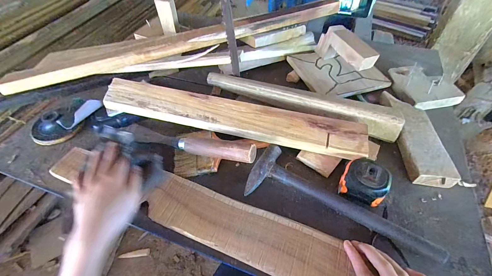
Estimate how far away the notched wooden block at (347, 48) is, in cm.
50.2
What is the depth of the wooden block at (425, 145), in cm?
41.8
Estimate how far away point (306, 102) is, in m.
0.43
